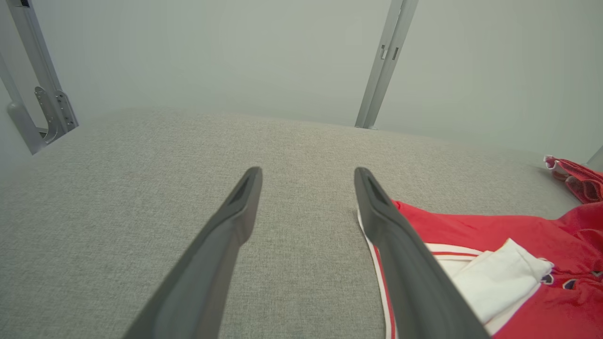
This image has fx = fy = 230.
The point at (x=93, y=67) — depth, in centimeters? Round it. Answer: 59 centimeters
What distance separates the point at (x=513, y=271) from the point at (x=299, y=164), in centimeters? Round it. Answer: 25 centimeters
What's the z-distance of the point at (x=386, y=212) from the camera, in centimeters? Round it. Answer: 8 centimeters
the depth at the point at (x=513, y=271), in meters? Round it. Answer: 0.21 meters
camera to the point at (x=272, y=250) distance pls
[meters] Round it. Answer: 0.21 meters
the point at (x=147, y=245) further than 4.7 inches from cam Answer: yes
